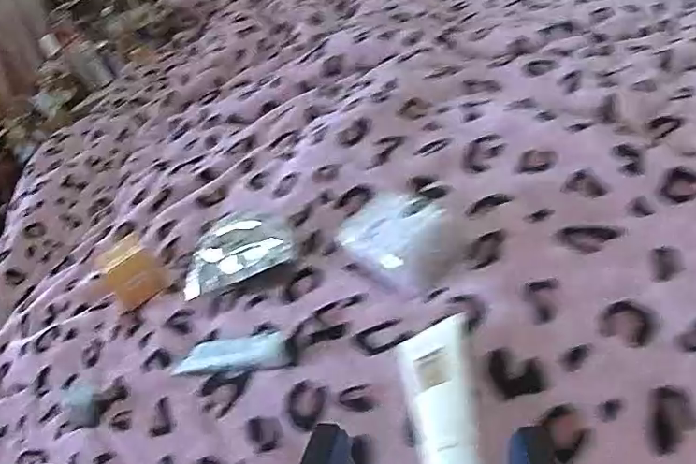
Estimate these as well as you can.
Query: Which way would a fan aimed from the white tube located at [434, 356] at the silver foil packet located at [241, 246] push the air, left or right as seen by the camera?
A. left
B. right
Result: A. left
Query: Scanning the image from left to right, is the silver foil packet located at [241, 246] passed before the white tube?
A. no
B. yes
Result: B. yes
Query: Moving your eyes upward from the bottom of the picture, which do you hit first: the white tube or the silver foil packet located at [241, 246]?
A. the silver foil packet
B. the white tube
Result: B. the white tube
